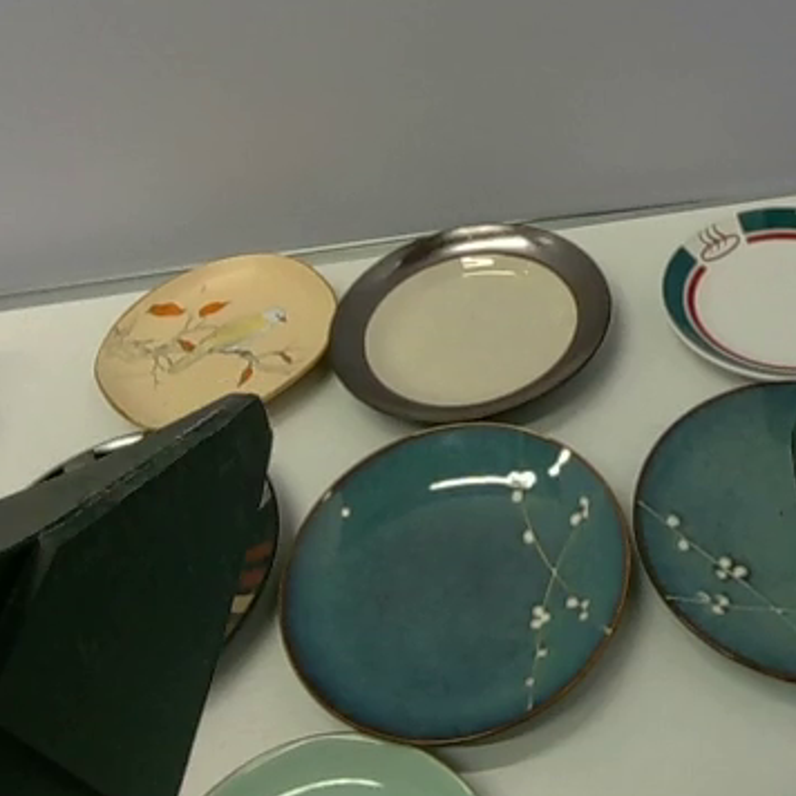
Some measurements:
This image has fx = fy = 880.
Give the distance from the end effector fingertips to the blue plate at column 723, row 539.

I estimate 17.0 inches.

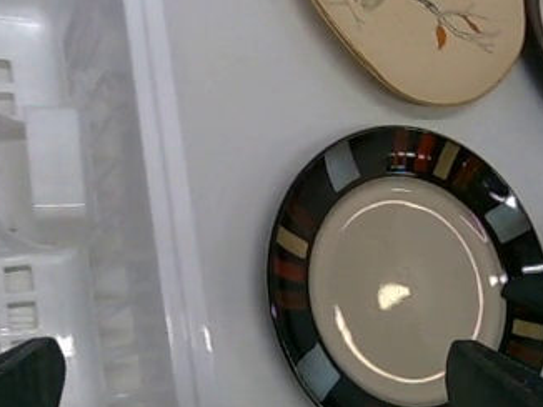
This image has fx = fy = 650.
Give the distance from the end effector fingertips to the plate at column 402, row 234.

I estimate 12.8 inches.

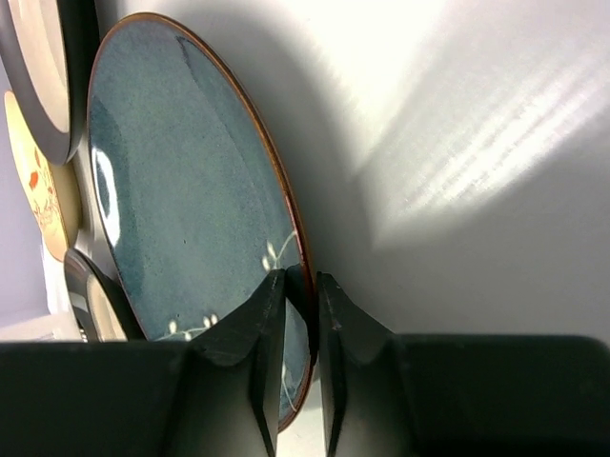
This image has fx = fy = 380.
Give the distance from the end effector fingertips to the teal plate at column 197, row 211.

I estimate 3.2 inches.

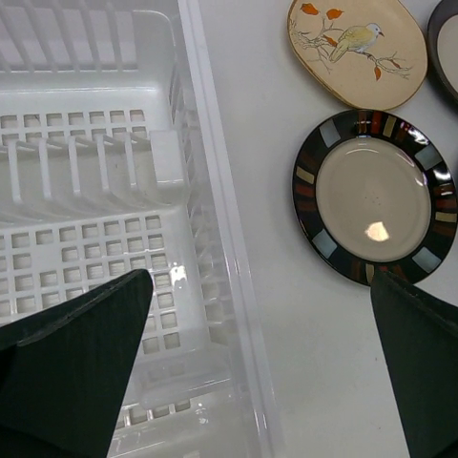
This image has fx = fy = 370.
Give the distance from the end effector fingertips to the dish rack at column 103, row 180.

I estimate 11.2 inches.

